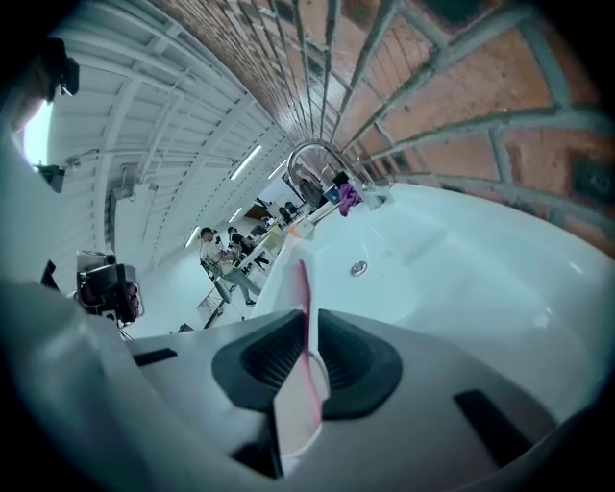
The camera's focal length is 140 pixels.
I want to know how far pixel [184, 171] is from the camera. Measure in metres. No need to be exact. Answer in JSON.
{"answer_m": 2.26}

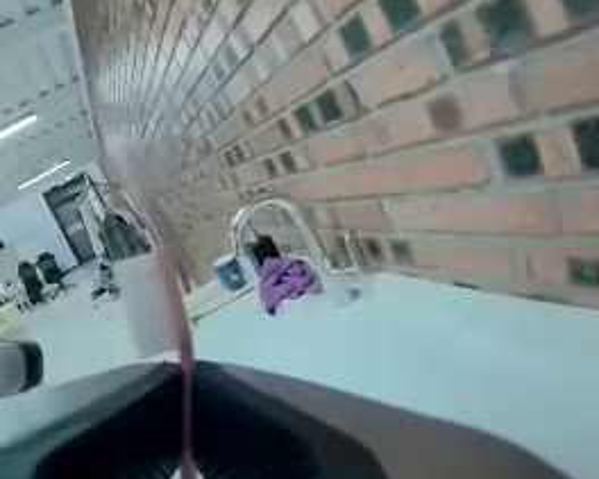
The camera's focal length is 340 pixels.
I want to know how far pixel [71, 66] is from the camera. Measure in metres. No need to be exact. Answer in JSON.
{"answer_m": 3.06}

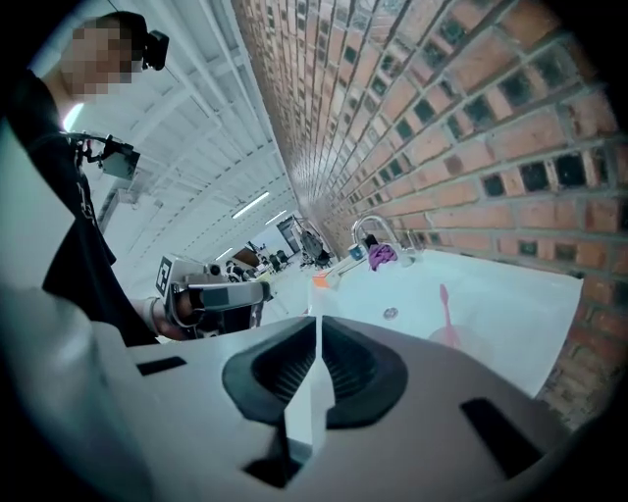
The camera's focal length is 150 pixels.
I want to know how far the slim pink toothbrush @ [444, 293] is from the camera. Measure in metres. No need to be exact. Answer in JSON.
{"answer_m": 0.20}

